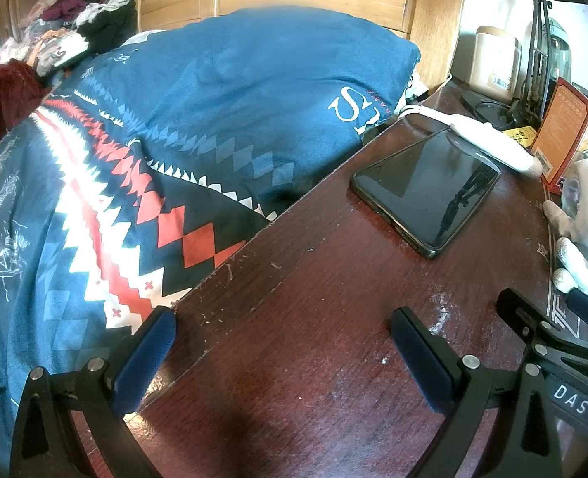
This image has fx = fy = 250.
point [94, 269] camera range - 199 mm
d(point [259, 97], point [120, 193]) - 205 mm
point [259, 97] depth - 274 mm
